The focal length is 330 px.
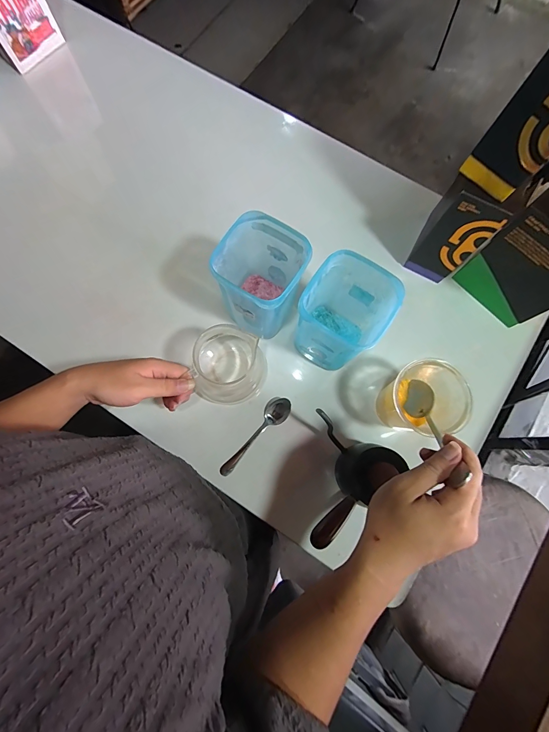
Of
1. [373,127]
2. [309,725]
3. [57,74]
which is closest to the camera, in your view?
[309,725]

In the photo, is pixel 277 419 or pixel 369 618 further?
pixel 277 419

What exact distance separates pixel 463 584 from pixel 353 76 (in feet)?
7.697

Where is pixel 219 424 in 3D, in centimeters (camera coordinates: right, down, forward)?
(-8.3, 8.7, 47.6)

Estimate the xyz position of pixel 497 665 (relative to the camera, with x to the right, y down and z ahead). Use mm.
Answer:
(226, 306, 332)

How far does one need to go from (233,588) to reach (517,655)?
0.931ft

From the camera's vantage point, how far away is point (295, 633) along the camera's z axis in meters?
0.292

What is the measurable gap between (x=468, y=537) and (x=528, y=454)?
3.776ft

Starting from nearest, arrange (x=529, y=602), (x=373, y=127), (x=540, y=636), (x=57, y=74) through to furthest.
1. (x=540, y=636)
2. (x=529, y=602)
3. (x=57, y=74)
4. (x=373, y=127)

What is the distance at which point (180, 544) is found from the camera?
261 mm

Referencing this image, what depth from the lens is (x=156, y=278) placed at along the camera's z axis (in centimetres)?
53.0

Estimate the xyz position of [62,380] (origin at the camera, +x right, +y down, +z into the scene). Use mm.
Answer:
(-234, 17, 350)

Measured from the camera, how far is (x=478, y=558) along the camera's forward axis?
2.011 feet

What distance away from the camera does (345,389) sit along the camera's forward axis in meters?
0.492

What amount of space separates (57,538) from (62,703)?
8.1 centimetres

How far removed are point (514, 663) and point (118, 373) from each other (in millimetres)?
494

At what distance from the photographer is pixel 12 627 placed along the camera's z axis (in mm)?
144

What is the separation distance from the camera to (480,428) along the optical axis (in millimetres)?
483

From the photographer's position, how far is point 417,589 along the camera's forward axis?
23.40 inches

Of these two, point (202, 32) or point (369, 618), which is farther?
point (202, 32)

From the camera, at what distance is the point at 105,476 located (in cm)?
27.0

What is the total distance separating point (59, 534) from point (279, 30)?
2875mm

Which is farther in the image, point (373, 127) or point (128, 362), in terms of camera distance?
point (373, 127)
